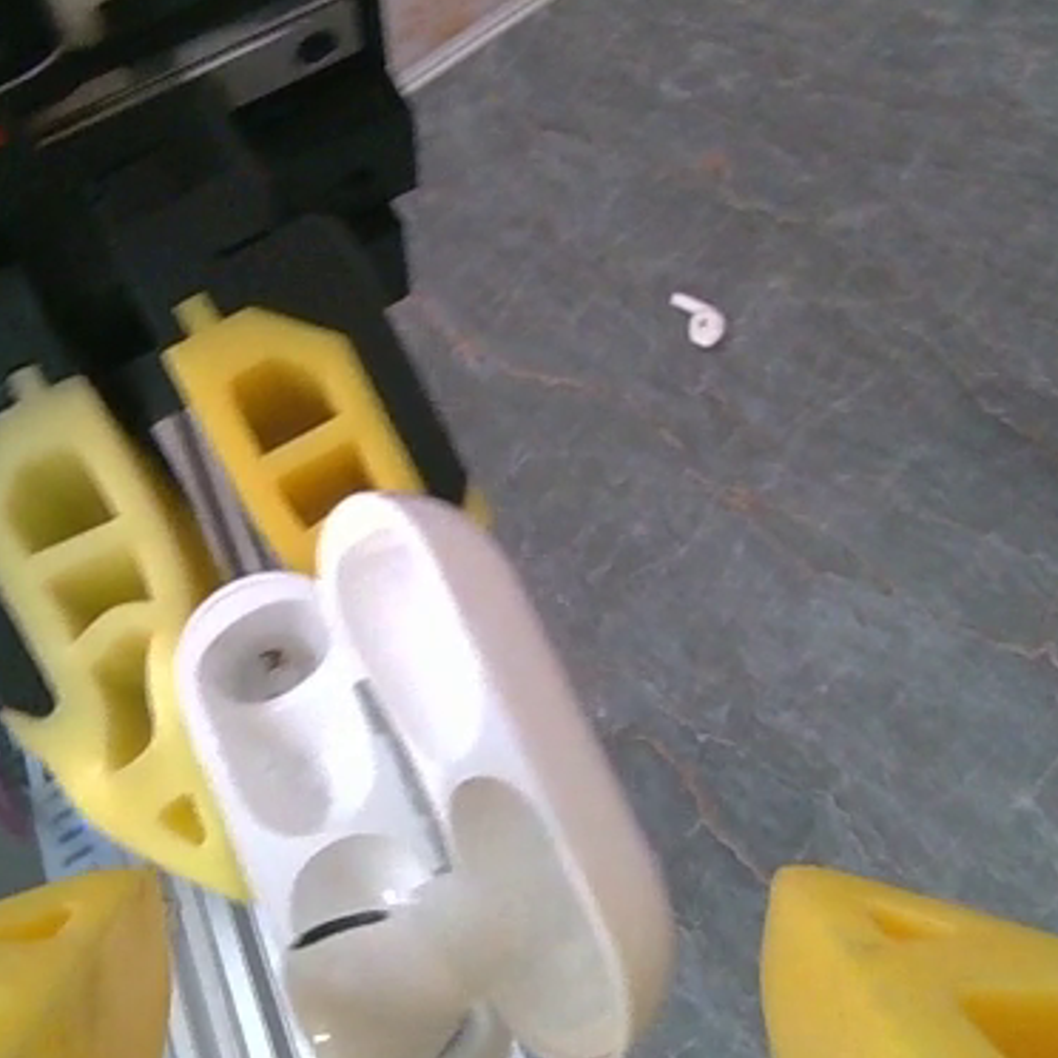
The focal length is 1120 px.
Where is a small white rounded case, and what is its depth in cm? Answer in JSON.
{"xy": [442, 851], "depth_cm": 11.7}
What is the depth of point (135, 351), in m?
0.149
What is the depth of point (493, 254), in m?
0.558
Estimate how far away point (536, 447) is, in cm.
49.7
